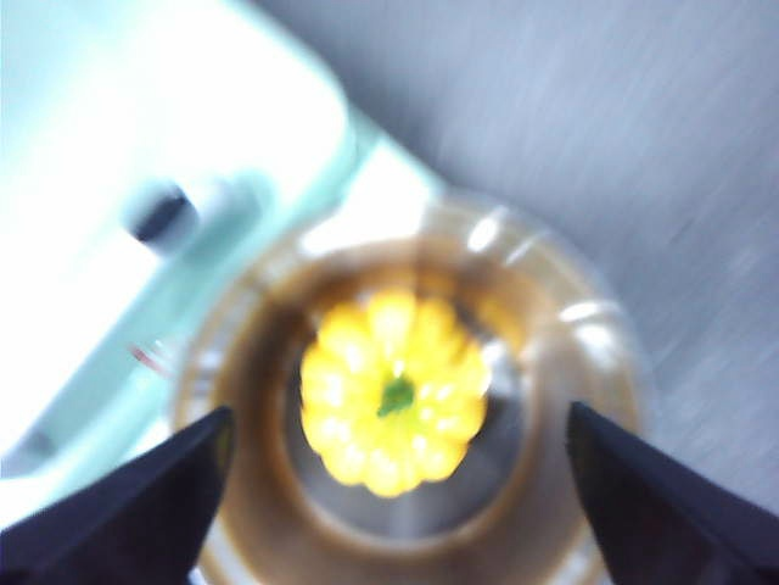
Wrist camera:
Quick check: width of the pumpkin at (392, 404)? Answer: 7.3 centimeters
How far off is the pumpkin at (392, 404) from whoever took this picture? Answer: 20.7 centimeters
